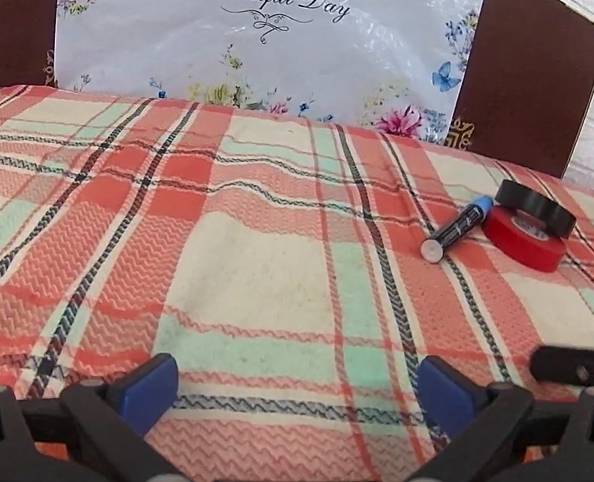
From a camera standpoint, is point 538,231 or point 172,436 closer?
point 172,436

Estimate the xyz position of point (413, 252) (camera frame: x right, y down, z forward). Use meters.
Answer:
(0.070, 0.007, 0.258)

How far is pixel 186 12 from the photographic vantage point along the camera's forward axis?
1.326ft

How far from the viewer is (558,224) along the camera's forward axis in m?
0.308

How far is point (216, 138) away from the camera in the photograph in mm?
340

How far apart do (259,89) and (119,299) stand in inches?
13.48

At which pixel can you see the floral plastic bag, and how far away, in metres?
[272,6], 0.408 metres

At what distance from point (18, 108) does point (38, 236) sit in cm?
22.9

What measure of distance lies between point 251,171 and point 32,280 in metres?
0.168

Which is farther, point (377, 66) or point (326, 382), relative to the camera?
point (377, 66)

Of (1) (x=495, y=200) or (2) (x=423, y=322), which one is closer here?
(2) (x=423, y=322)

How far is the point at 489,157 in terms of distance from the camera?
20.22 inches

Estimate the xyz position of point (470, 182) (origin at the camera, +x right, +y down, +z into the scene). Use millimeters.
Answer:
(164, -56, 390)

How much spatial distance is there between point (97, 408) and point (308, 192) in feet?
0.757

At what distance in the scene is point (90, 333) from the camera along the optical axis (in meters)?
0.155

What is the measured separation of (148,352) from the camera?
0.153m

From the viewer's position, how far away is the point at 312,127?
16.43 inches

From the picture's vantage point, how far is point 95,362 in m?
0.144
